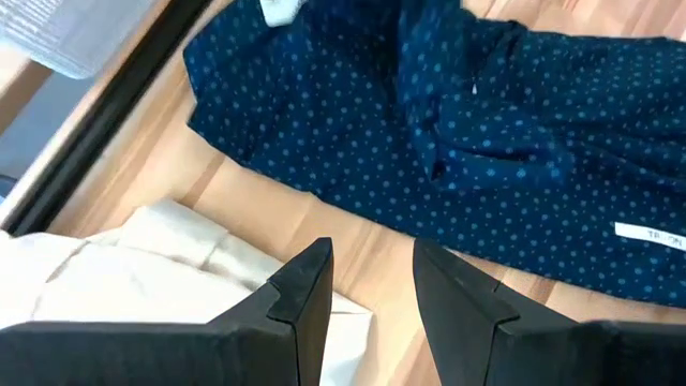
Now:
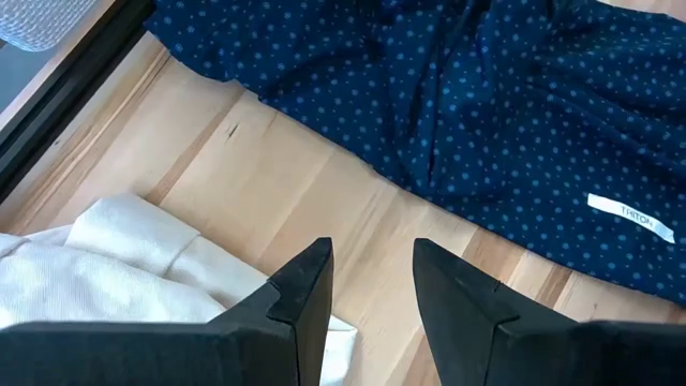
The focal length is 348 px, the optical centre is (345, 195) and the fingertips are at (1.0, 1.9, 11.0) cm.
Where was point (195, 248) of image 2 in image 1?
[227, 244]
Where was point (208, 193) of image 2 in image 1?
[234, 196]
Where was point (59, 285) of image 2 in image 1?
[116, 279]
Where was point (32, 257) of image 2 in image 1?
[93, 256]
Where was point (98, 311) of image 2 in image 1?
[146, 300]
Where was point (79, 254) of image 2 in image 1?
[130, 252]
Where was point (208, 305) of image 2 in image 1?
[241, 292]
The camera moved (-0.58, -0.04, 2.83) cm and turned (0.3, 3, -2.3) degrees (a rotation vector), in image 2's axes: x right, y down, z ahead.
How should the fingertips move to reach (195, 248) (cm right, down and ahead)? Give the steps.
Match in image 1: (227, 244)
Lens distortion: small
Without the rotation = (227, 244) rotated by (-0.3, -3, 2.3) degrees = (204, 242)
Disparity in x = 204 - 195 = 9 px, too small to triangulate
Depth ≈ 24.0 cm
Right of the camera = (x - centre x) * depth / focal length = (195 - 345) * 24.0 / 348 = -10.3 cm
Down from the camera = (y - centre y) * depth / focal length = (248 - 195) * 24.0 / 348 = 3.7 cm
Offset = (right, down, depth) - fingertips = (-10.3, 3.7, 24.0) - (1.0, 1.9, 11.0) = (-11.3, 1.8, 13.0) cm
If I closed now, would that point be between the fingertips? no
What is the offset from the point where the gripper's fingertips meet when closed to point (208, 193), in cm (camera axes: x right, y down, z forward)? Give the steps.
Match in image 1: (234, 196)
Lens distortion: small
Without the rotation = (234, 196) rotated by (-0.3, -3, 2.3) degrees = (214, 193)
Disparity in x = 214 - 208 = 6 px, too small to triangulate
Depth ≈ 27.1 cm
Right of the camera = (x - centre x) * depth / focal length = (208 - 345) * 27.1 / 348 = -10.7 cm
Down from the camera = (y - centre y) * depth / focal length = (193 - 195) * 27.1 / 348 = -0.2 cm
Offset = (right, down, depth) - fingertips = (-10.7, -0.2, 27.1) - (1.0, 1.9, 11.0) = (-11.7, -2.1, 16.1) cm
If I closed now, would that point be between the fingertips? no
